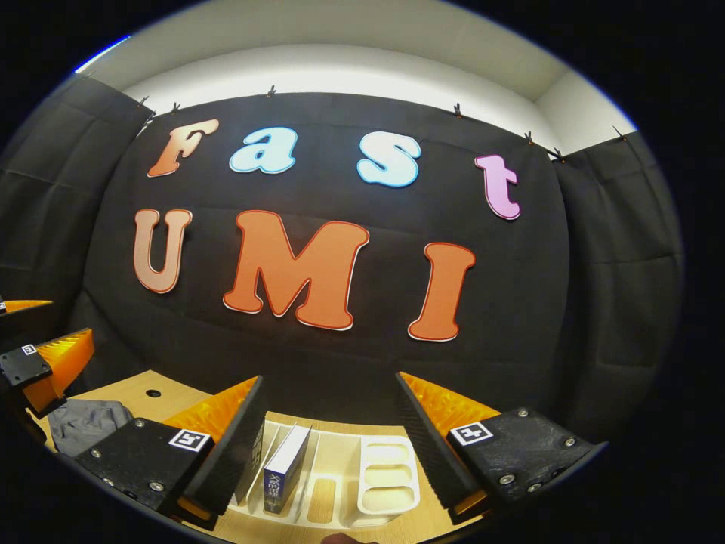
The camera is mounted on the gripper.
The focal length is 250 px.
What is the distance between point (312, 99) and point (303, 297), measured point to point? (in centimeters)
75 cm

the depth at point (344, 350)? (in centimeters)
61 cm

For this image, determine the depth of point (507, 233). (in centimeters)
64 cm

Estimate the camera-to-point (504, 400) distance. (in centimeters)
65 cm

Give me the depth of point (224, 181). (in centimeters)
59 cm

